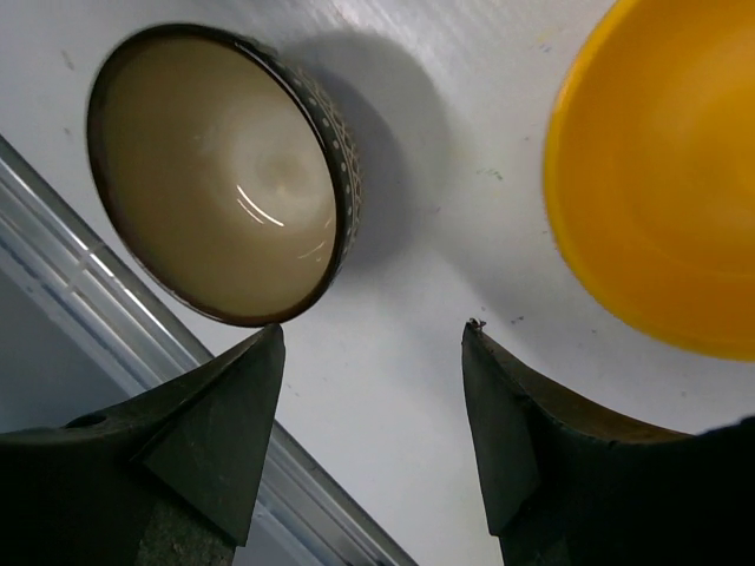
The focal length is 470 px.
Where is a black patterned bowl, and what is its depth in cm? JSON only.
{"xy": [323, 120], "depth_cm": 14.4}
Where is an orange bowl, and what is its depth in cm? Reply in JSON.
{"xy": [649, 182], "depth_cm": 14.7}
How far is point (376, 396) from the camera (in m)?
0.267
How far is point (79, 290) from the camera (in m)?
0.322
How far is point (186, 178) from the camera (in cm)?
20.6
